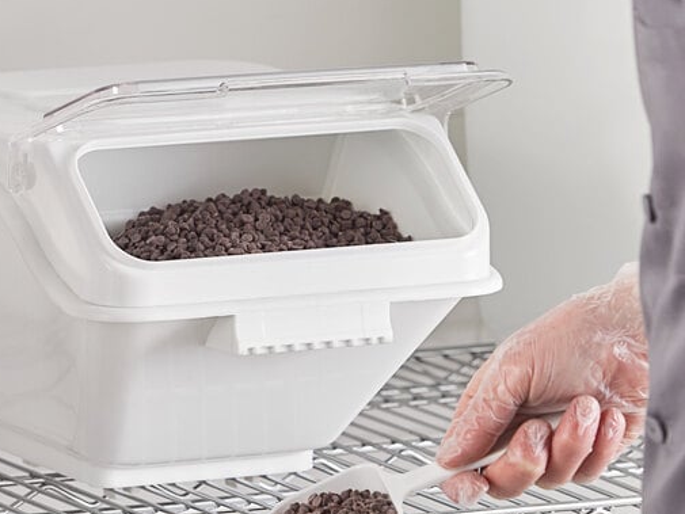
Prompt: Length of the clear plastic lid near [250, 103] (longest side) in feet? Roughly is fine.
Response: 1 foot

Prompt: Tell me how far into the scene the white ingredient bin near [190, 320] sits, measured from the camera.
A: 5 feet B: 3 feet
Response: A

